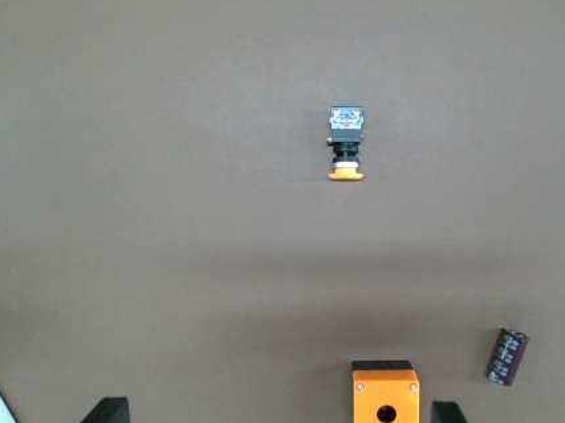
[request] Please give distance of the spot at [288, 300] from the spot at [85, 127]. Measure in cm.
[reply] Roughly 31.4 centimetres.
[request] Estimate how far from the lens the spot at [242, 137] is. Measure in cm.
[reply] I'd estimate 60.4 centimetres.
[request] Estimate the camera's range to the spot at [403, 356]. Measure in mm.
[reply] That's 608 millimetres.
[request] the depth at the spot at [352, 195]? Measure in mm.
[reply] Roughly 598 millimetres.
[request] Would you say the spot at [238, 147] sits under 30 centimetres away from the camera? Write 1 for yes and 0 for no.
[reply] 0
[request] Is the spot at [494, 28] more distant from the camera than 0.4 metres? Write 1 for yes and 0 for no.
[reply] 1
